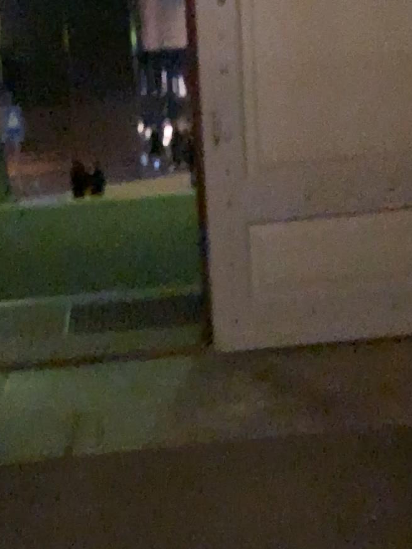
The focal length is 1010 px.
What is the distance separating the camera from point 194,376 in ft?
16.0

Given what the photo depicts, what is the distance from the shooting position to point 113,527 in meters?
3.33

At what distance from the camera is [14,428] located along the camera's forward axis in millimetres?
4297

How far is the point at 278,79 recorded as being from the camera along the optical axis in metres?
4.88

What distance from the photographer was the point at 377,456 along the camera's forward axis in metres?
3.79

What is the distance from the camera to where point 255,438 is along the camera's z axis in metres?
4.06

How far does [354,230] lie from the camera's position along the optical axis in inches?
199
